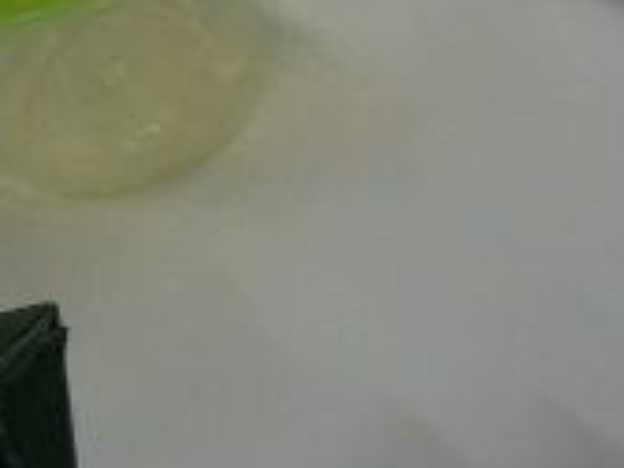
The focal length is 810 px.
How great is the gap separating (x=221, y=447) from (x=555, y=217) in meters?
0.076

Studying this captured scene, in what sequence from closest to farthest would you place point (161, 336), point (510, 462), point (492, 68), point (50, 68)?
point (510, 462) < point (161, 336) < point (492, 68) < point (50, 68)

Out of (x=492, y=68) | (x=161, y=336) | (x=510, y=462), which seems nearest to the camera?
(x=510, y=462)

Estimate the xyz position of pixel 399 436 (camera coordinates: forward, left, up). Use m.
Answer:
(0.136, -0.015, -0.035)

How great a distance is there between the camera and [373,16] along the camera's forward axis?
0.194 m

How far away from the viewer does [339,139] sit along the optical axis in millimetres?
175

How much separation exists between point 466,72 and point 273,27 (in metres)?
0.049

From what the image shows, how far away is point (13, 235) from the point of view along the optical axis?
6.95 inches

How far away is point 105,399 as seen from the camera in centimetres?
15.0

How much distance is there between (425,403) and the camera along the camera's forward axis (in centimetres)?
13.8

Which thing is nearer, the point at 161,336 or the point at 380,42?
the point at 161,336

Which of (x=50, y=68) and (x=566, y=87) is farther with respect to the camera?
(x=50, y=68)

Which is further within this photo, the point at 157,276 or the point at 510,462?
the point at 157,276

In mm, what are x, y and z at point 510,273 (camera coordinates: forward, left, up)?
(149, -37, -7)

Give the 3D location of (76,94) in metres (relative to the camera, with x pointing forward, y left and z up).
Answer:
(0.198, 0.056, 0.033)

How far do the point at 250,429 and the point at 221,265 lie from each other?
3.6cm

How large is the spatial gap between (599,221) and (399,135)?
0.045 m

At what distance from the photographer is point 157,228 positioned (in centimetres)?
17.0

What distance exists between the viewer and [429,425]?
136mm

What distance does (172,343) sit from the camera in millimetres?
154

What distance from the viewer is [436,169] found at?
0.543 ft
